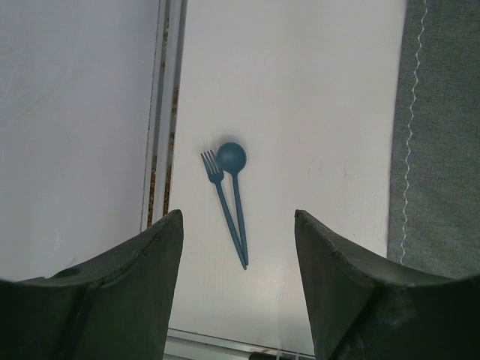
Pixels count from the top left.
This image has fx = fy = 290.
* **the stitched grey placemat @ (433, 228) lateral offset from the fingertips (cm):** 25.7 to the right
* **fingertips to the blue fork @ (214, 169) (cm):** 28.1
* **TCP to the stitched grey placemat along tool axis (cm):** 11.4
